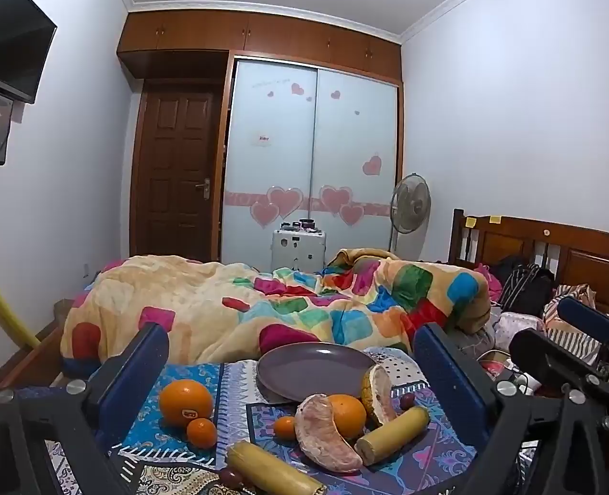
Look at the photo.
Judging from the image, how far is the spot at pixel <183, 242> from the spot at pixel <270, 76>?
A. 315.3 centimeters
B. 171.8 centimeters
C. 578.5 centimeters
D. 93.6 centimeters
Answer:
B
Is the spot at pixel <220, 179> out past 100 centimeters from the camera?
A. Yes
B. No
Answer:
A
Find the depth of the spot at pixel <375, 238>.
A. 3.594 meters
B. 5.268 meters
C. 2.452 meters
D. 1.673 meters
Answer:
C
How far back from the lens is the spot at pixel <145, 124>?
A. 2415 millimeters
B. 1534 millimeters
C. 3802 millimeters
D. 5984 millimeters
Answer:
A
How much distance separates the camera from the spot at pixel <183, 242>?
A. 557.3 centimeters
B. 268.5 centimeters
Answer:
B
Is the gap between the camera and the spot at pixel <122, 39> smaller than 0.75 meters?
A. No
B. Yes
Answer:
A
